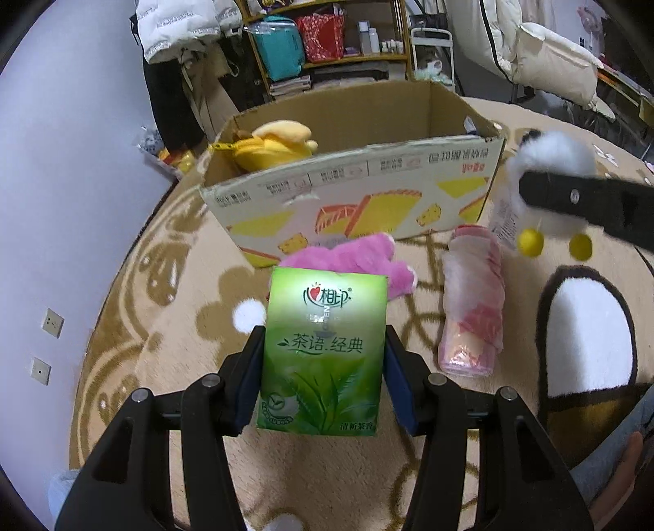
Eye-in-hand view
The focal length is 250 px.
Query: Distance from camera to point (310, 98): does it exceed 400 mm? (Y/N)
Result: N
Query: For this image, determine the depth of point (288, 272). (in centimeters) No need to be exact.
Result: 11
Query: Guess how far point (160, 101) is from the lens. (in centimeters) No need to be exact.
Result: 73
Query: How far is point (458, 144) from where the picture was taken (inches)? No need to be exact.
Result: 6
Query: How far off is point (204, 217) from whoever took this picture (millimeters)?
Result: 321
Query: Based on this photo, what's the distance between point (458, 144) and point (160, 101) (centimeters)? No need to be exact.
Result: 115
